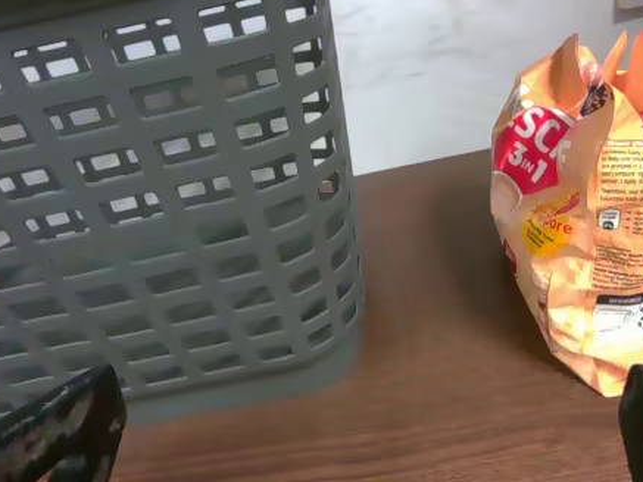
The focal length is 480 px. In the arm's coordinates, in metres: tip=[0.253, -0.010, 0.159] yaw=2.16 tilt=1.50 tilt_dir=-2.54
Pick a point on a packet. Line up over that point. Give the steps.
Packet: at (614, 202)
Going straight down, the gripper lands: below the picture
Offset right in the picture ≈ 0.109 m
Offset up in the picture ≈ 0.145 m
Picture right, in the arm's axes = (cos(yaw), sin(yaw)) = (cos(2.16), sin(2.16)) = (-0.556, 0.831)
Picture up, in the arm's axes = (-sin(yaw), cos(yaw)) = (-0.831, -0.556)
Move = offset right * picture right + offset up * picture up = 0.109 * (-0.556, 0.831) + 0.145 * (-0.831, -0.556) = (-0.181, 0.010) m
Goal = tip + move = (0.253, -0.010) + (-0.181, 0.010) = (0.072, 0.000) m
Length of the move = sqrt((-0.181)^2 + 0.010^2) = 0.181 m
Lined up before moving (within 0.02 m)? 0.181 >= 0.02, so no
